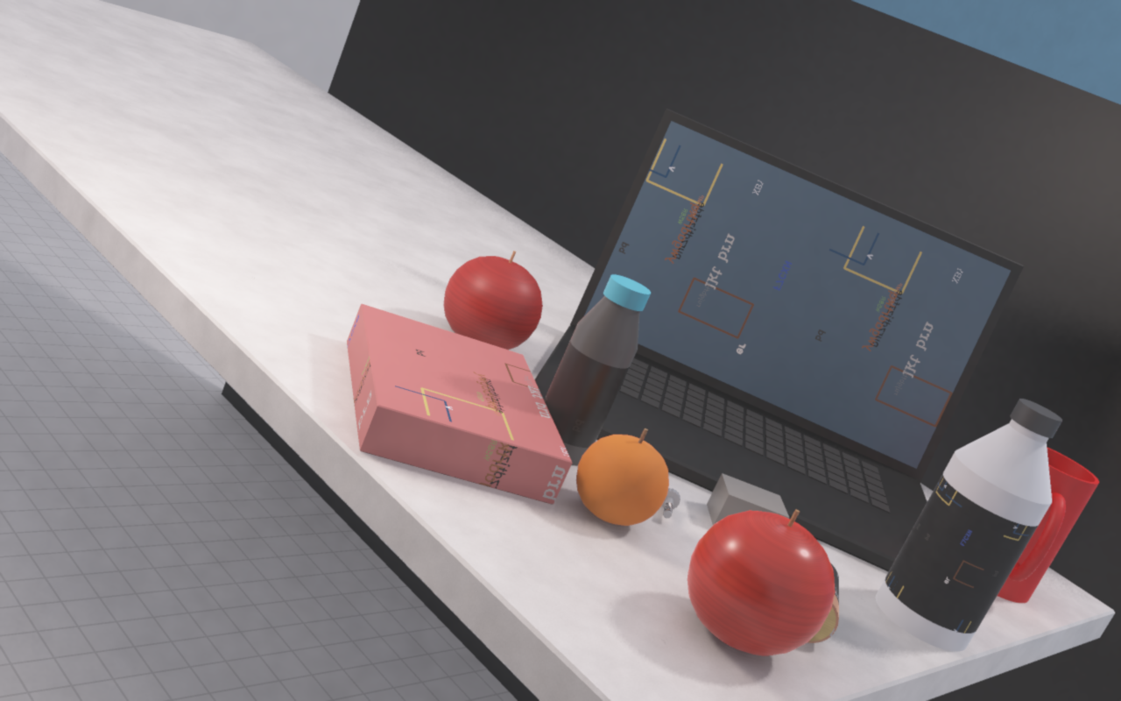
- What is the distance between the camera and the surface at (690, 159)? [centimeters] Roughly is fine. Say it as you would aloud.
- one hundred fifteen centimetres
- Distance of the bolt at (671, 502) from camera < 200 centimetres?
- yes
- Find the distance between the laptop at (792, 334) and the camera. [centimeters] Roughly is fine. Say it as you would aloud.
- one hundred fifteen centimetres
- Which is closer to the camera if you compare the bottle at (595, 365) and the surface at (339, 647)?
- the bottle at (595, 365)
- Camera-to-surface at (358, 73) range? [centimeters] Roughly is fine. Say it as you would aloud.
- two hundred eight centimetres
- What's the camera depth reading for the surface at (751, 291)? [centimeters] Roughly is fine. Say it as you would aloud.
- one hundred fifteen centimetres
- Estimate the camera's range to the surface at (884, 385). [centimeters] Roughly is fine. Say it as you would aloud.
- one hundred fifteen centimetres
